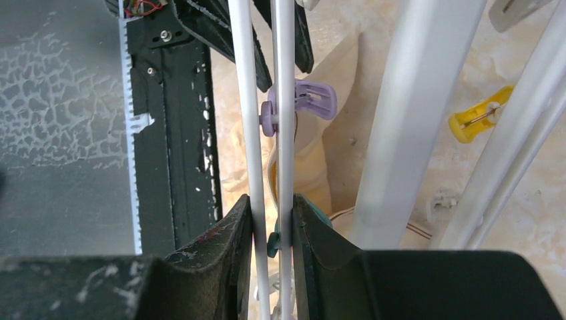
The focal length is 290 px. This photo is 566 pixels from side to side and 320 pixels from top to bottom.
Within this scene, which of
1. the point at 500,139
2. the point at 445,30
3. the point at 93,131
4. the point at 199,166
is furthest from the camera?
the point at 93,131

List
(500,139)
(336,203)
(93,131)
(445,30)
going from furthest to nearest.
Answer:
(93,131), (336,203), (500,139), (445,30)

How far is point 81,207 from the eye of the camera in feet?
1.35

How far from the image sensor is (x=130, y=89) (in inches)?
15.42

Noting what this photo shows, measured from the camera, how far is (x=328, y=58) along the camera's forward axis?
1.043 ft

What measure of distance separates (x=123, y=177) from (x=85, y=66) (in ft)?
0.57

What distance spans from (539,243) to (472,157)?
9.7 cm

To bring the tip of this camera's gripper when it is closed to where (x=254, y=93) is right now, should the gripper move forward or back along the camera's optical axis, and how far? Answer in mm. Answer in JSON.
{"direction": "back", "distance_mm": 53}

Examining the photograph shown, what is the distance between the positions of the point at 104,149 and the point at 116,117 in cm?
5.0

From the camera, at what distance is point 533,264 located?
0.27m

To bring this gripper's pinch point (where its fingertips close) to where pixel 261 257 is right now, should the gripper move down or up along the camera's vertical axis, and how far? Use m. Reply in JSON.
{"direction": "down", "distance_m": 0.024}

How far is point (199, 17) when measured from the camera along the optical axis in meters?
0.17

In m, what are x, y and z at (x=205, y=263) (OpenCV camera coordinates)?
(-0.018, 0.024, 0.068)

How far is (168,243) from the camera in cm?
37.4

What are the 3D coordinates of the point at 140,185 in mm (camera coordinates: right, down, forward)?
(-192, 32, 385)

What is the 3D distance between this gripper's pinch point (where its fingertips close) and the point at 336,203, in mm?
183

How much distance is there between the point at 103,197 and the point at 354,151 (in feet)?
1.14

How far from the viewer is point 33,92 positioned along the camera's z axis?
17.34 inches

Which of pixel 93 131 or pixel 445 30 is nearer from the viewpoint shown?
pixel 445 30

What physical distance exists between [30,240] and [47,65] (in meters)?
0.27

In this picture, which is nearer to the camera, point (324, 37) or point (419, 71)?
point (419, 71)

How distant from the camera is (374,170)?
121 mm

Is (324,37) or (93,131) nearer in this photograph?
(324,37)

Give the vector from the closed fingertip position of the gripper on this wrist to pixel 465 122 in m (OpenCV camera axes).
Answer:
(0.107, -0.043, 0.012)

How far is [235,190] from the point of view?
34.5 cm

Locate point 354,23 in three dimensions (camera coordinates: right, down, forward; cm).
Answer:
(7.9, -15.2, 31.5)

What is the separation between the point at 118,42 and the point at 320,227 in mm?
429
